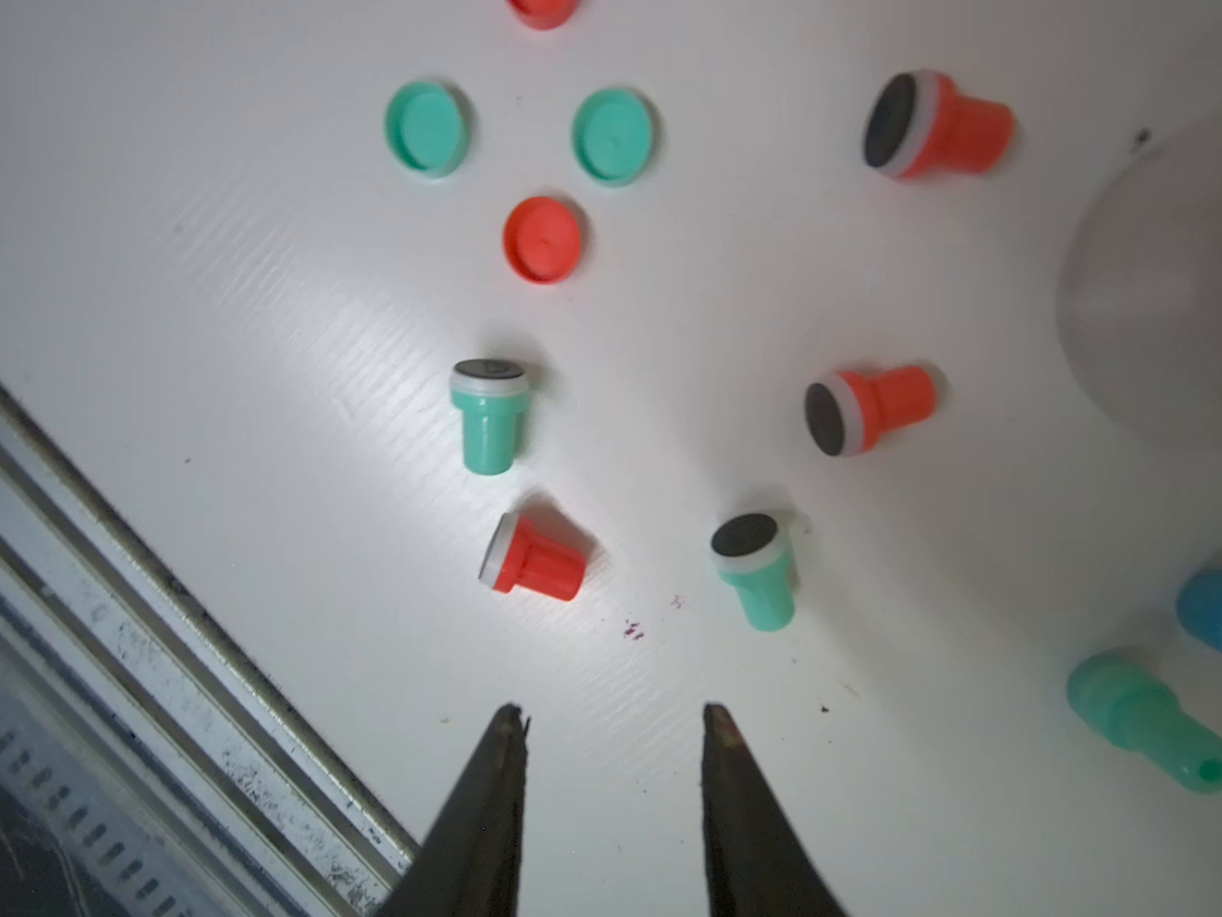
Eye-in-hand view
In this image, is the green cap located at (x=425, y=125) narrower than 1.6 cm? -> no
1 cm of clearance, enough for the red cap located at (x=542, y=227)? -> no
The green cap located at (x=425, y=125) and the red cap located at (x=542, y=227): distance? I need it in centimeters. -> Just about 5.1 cm.
